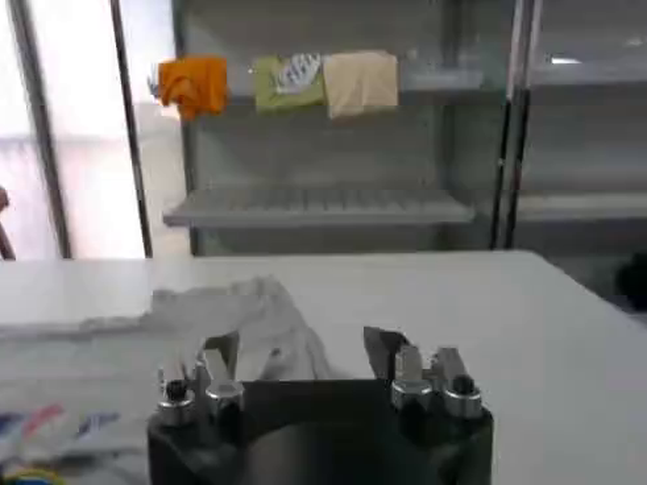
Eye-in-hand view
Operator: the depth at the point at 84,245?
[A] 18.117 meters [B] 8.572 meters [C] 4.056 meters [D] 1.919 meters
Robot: [D]
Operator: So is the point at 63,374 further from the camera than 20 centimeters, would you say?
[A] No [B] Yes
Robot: [B]
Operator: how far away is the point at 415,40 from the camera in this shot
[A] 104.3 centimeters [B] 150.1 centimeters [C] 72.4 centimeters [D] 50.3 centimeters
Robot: [B]
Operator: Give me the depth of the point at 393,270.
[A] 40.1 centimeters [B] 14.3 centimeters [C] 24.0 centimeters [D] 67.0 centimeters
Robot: [D]
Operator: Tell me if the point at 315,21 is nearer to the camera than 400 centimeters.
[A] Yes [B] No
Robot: [A]
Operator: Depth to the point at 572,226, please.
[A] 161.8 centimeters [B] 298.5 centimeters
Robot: [A]
